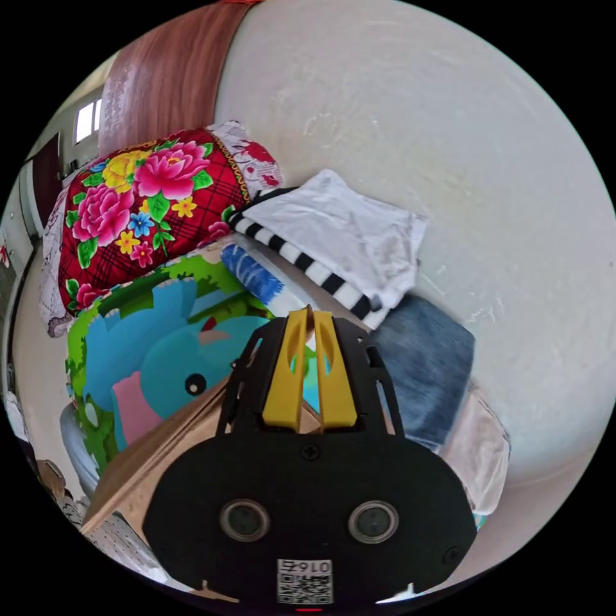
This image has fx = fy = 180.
Q: Tell me the distance from the viewpoint to the spot at (241, 249). (in centimeters)
A: 57.1 cm
Q: Identify the one closer to the camera: the spot at (348, 273) or the spot at (257, 177).
A: The spot at (348, 273)
Q: How far does the camera sit from the spot at (410, 387) (centimeters)?
A: 39.6 cm
Q: Figure out the depth difference between the spot at (162, 231) and the closer spot at (152, 335)
(in centimeters)
A: 7.9 cm
Q: From this vantage point, how far off is the spot at (262, 159) (centimeters)?
A: 67.0 cm
